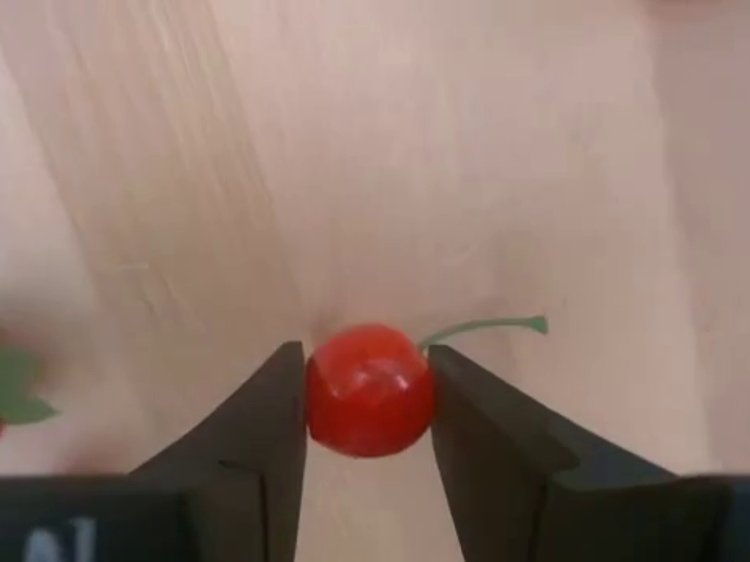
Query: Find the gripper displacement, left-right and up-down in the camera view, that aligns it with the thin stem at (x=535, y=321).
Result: 1.7 inches right and 0.0 inches up to line up with the thin stem at (x=535, y=321).
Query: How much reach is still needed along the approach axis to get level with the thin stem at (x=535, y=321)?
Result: Looks like 1.0 inches.
